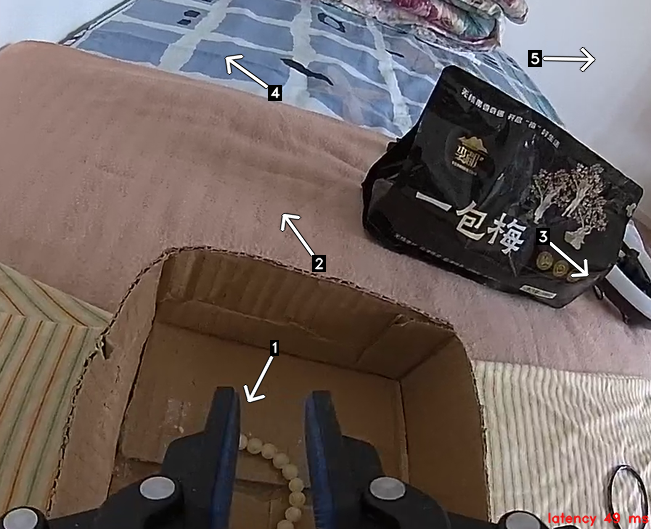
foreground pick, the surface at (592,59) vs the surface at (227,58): The surface at (227,58).
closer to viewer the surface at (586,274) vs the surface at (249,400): The surface at (249,400).
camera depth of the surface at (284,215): 33.7 cm.
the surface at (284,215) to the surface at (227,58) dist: 29.6 cm.
